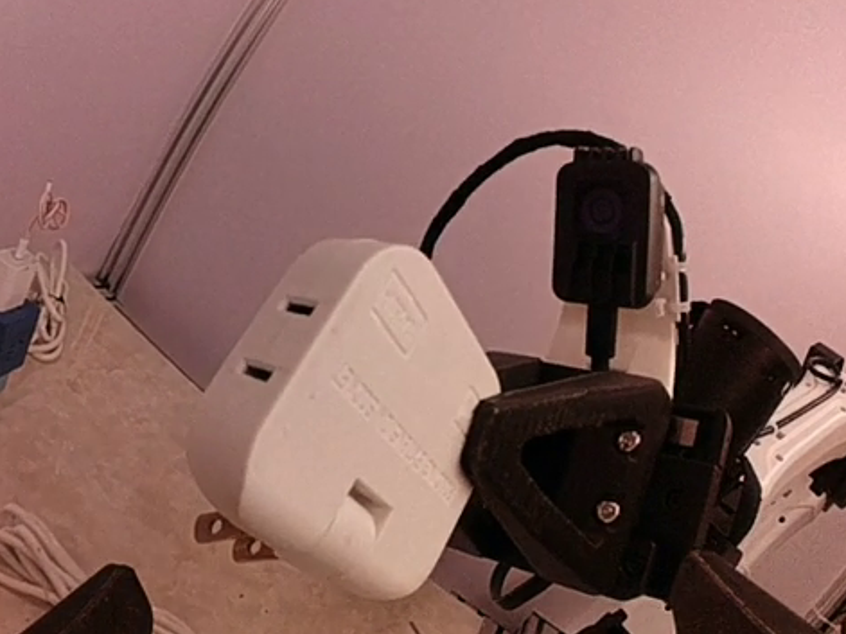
[request] Sideways and up-down adjustment to point the claw at the white plug seen at (329, 439)? Reply in plain English.
[reply] Getting the TCP in line with the white plug seen at (329, 439) takes 0.012 meters left and 0.023 meters up.
[request] How far forward is the white plug seen at (329, 439), measured from the fingertips along where the gripper points? Reply in plain English.
[reply] In the gripper's forward direction, the gap from the tips to the white plug seen at (329, 439) measures 0.015 meters.
